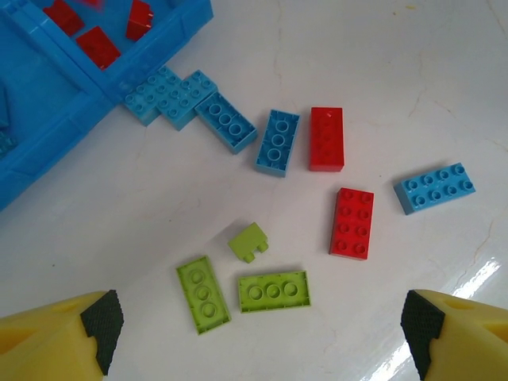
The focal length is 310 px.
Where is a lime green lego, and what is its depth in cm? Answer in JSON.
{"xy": [202, 290], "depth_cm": 28.9}
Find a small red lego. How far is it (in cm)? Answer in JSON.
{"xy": [141, 15], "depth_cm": 35.9}
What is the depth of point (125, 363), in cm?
28.2
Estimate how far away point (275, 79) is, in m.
0.357
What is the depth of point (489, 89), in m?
0.341
